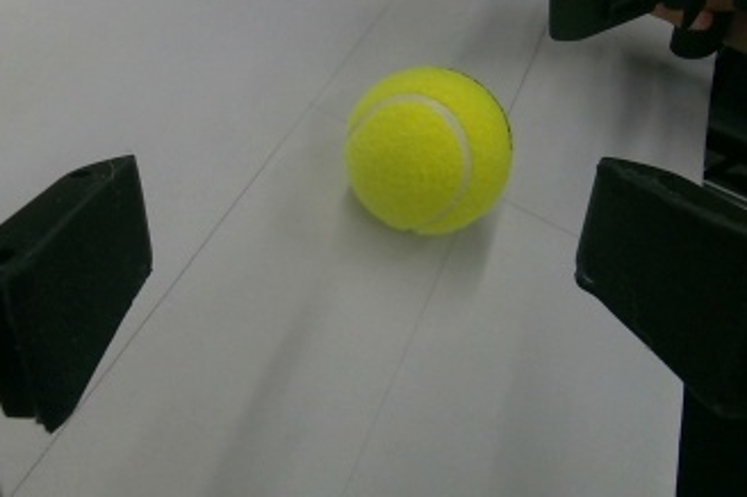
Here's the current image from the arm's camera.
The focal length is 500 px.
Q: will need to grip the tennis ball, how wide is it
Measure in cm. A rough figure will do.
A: 6 cm.
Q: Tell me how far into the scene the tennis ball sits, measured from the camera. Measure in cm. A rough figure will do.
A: 17 cm.
